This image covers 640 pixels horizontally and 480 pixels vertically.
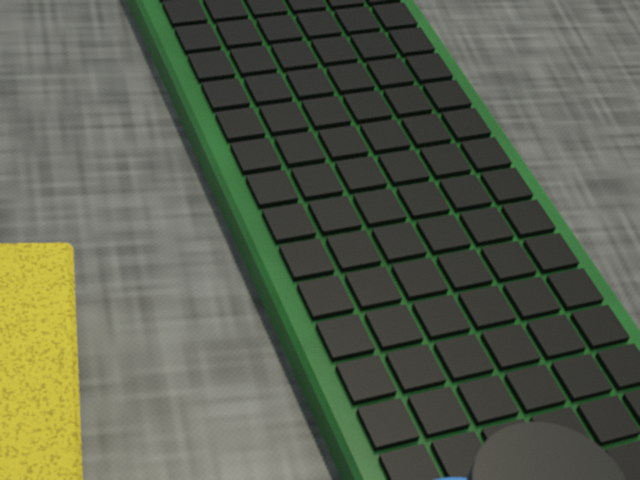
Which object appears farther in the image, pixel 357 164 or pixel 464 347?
pixel 357 164

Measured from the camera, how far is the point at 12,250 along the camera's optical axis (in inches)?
16.84

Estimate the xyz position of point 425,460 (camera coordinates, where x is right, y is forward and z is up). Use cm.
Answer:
(3.4, 40.5, -7.2)

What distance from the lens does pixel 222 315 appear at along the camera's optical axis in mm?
456

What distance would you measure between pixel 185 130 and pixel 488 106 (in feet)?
0.46

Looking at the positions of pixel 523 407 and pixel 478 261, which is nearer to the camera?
pixel 523 407

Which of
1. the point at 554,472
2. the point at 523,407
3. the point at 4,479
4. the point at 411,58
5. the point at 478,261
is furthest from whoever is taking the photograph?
the point at 411,58

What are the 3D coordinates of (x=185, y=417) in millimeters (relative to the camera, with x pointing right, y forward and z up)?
(-46, 422, -60)

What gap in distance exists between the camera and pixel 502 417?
0.42 m

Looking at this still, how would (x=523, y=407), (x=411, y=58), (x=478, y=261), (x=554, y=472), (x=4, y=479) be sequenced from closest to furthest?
(x=554, y=472) → (x=4, y=479) → (x=523, y=407) → (x=478, y=261) → (x=411, y=58)

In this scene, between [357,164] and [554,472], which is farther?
[357,164]

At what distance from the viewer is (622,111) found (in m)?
0.58

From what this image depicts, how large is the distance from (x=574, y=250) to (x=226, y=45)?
0.571ft

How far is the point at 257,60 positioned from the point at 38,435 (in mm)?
215

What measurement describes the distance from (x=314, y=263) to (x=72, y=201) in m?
0.10

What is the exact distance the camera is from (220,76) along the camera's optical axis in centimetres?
52.4

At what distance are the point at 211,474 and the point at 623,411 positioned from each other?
0.14 metres

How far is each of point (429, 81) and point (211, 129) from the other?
104mm

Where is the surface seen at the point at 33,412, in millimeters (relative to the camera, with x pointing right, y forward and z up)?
(-88, 384, -53)

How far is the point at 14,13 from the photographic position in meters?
0.56

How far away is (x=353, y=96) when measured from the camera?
1.730 feet

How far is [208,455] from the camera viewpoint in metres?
0.41

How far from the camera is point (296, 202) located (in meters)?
0.48
